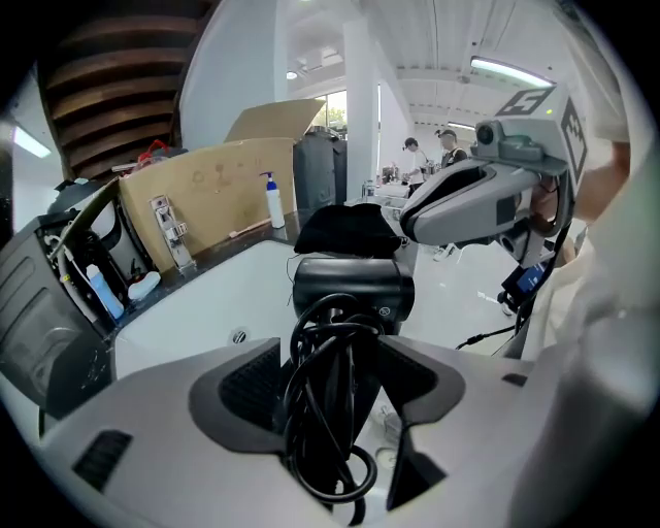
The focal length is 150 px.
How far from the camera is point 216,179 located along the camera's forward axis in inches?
12.67

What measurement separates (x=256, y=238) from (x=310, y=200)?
2.637 ft

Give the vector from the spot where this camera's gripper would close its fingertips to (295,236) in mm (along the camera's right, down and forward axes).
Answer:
(-109, -122, 305)

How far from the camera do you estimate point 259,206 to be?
1.568 ft

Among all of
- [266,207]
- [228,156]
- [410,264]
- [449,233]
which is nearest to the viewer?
[449,233]

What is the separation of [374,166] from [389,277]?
1.54 metres

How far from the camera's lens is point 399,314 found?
13.7 cm

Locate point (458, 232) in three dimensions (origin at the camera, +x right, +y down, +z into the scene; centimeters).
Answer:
(8.4, -1.9, 8.6)

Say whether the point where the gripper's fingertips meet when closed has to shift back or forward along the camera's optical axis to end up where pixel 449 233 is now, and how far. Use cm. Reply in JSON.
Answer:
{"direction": "back", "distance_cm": 2.0}

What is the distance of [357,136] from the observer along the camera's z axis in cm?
116.7

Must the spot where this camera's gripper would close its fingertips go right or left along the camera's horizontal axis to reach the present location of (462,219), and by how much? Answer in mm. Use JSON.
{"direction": "right", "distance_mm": 75}

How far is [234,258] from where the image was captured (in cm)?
33.8

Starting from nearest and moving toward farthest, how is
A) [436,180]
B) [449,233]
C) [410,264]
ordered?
1. [449,233]
2. [436,180]
3. [410,264]

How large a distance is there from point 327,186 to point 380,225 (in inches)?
38.56

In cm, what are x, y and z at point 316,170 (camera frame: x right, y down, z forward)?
(-12.1, -67.8, 105.6)

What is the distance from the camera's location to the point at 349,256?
31.4 centimetres

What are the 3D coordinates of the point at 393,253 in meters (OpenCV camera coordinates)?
(0.131, -0.018, 0.321)

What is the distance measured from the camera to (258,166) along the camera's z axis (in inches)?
16.00

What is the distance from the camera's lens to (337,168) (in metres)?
1.41

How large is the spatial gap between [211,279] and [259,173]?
0.35 meters

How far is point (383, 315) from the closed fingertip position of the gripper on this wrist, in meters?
0.05

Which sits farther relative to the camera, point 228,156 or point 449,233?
point 228,156

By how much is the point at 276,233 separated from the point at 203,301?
0.27 metres

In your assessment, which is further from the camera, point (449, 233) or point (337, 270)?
point (337, 270)

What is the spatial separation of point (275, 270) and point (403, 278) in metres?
0.28

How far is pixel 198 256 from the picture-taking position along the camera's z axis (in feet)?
1.12
